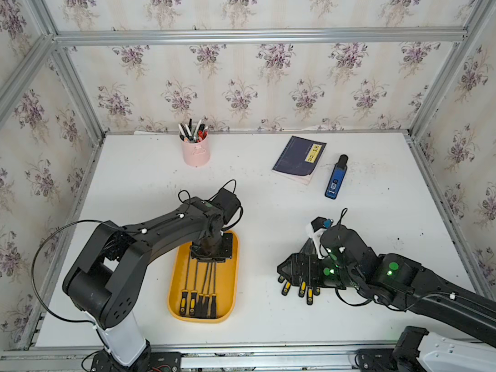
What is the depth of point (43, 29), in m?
0.919
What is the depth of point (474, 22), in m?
0.927
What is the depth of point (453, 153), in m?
1.074
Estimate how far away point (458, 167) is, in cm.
105.7
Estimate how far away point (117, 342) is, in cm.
56.4
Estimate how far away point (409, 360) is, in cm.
64.8
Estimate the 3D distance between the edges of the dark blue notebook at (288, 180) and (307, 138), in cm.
19.2
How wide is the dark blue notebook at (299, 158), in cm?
12.8
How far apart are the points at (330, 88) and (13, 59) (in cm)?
92.2
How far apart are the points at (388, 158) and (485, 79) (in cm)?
36.6
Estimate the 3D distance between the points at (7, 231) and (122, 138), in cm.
51.6
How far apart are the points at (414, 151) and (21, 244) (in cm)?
126.2
